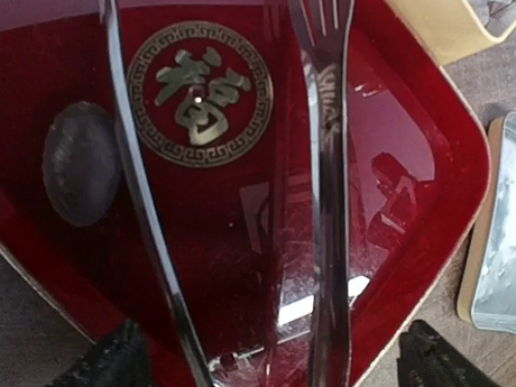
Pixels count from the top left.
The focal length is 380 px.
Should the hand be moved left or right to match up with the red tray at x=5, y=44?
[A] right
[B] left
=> [B]
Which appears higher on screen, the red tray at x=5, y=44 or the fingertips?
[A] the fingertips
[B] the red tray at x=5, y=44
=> [B]
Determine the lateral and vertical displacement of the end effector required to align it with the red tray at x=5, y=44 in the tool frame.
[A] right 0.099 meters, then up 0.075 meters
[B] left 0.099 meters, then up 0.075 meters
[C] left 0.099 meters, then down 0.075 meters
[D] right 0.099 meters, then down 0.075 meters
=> [B]
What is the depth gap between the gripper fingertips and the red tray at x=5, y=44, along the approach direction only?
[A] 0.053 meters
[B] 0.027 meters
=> [A]
